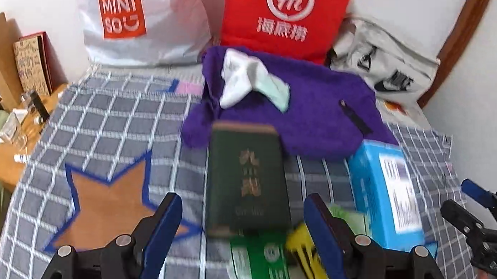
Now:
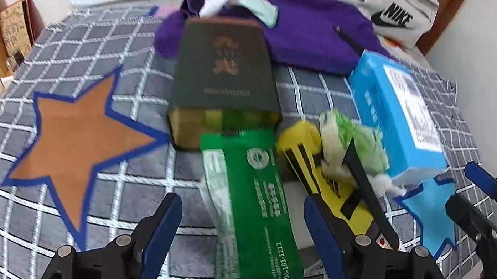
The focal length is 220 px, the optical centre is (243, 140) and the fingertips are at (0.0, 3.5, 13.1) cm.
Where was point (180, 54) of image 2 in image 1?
[211, 164]
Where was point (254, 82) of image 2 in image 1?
[272, 200]
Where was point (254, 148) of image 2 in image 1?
[269, 244]
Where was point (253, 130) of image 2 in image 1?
[268, 232]
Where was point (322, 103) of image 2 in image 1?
[324, 192]
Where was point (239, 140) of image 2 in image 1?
[259, 240]
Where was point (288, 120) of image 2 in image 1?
[295, 211]
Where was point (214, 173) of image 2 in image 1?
[240, 265]
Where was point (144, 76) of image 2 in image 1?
[174, 169]
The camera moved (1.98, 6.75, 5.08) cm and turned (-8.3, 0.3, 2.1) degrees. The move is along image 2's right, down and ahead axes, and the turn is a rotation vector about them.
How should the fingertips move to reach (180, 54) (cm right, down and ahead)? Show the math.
Match in image 1: (211, 164)
Lens distortion: too large to triangulate
Estimated depth: about 15.9 cm
Right of the camera: about -4.9 cm
Down from the camera: about -6.8 cm
From the fingertips = (right, down, depth) - fingertips = (-4.9, -6.8, 15.9) - (0.0, 3.5, 13.1) = (-4.9, -10.3, 2.8) cm
Is that point where the fingertips would close? no
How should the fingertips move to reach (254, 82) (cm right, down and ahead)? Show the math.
Match in image 1: (272, 200)
Lens distortion: small
Without the rotation = (272, 200) rotated by (8.3, -0.3, -2.1) degrees = (272, 166)
Parallax in y = 166 - 82 = 84 px
Pixels from centre = 166 - 140 = 26 px
Depth = (focal length * move down - pixels from centre * move ahead) / parallax = (220 * 6.75 - 26 * 5.08) / 84 = (1485 - 132.08) / 84 = 1352.92 / 84 = 16.1 cm
Right of the camera: about 0.9 cm
Down from the camera: about -4.4 cm
From the fingertips = (right, down, depth) - fingertips = (0.9, -4.4, 16.1) - (0.0, 3.5, 13.1) = (0.9, -7.9, 3.0) cm
Is that point where the fingertips would close? no
